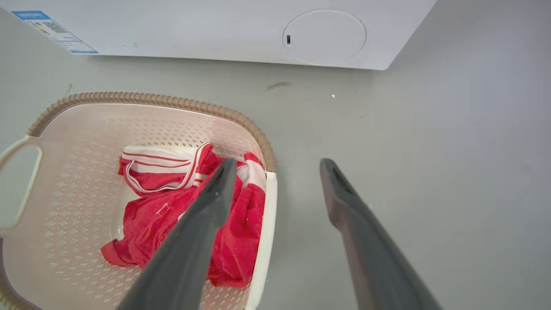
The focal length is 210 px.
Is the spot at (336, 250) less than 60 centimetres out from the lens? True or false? true
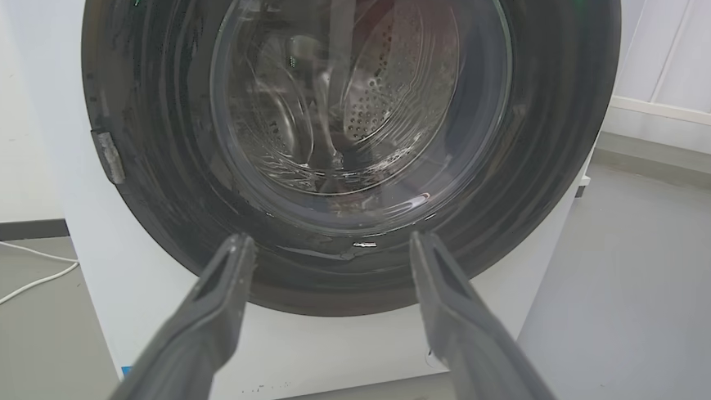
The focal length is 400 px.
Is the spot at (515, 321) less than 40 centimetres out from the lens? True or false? false
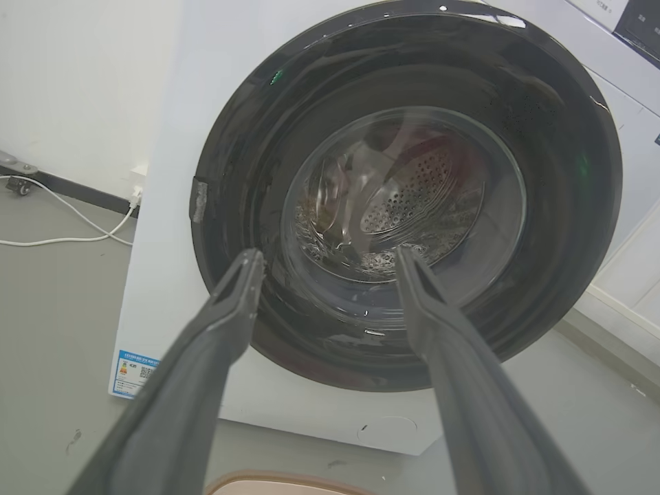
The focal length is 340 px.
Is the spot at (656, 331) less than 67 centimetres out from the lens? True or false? false
